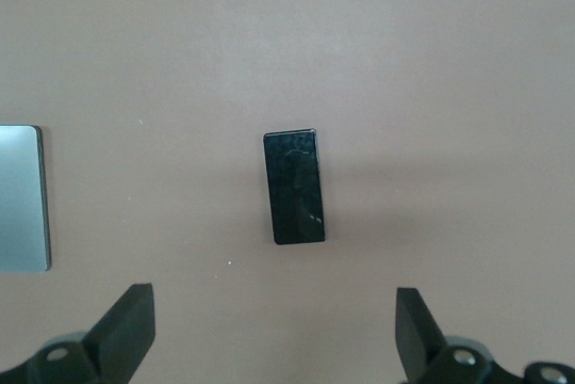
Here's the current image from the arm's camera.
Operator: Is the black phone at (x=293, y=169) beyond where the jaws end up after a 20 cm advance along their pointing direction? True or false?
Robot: True.
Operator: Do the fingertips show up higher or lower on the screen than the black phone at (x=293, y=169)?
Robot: Lower.
